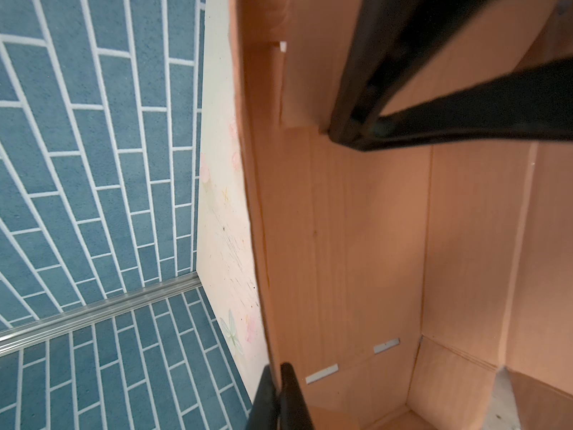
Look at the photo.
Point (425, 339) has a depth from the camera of 151mm.
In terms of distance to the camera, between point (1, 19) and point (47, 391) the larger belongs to point (47, 391).
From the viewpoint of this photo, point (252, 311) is 376mm away.
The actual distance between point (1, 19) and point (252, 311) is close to 423mm.
